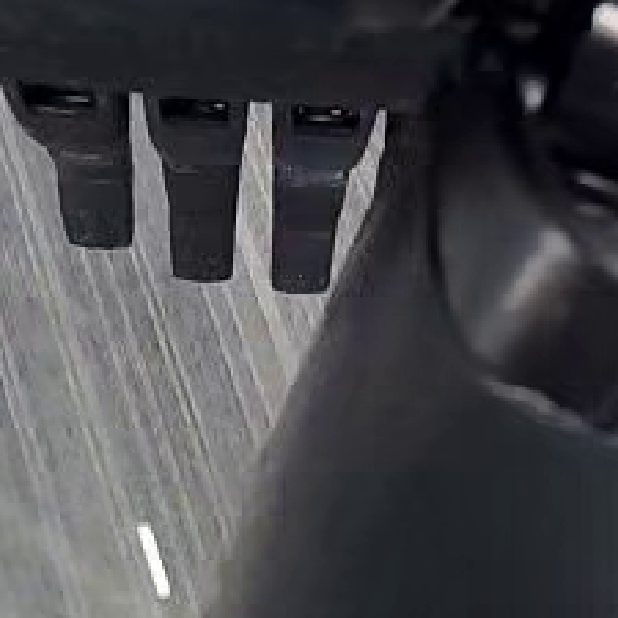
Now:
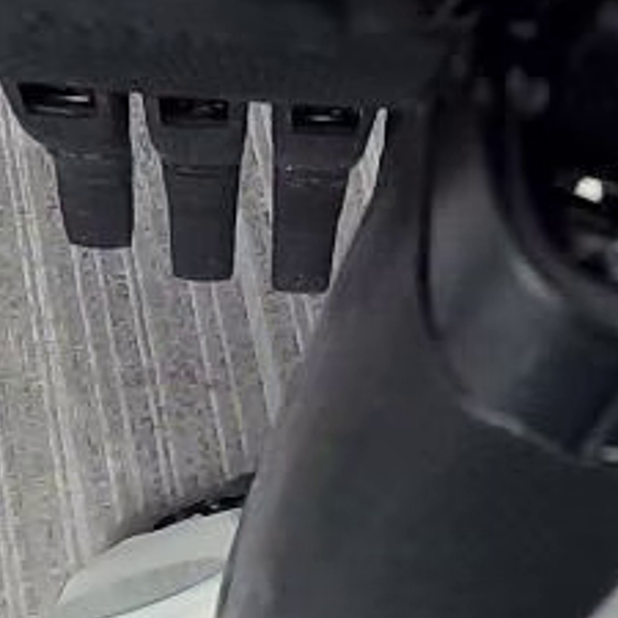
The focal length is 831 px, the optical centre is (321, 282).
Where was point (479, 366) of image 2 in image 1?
on the gripper
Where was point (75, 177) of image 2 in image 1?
on the gripper
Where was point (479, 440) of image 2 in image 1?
on the gripper
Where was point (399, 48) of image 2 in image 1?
on the gripper
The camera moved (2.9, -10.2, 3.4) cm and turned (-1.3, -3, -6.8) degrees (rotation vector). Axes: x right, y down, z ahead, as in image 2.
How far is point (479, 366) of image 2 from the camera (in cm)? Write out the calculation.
Match in image 1: it moves with the camera, so can't triangulate
Estimated depth ~ 5.7 cm
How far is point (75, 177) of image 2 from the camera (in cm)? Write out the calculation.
Match in image 1: it moves with the camera, so can't triangulate
Estimated depth ~ 14.4 cm
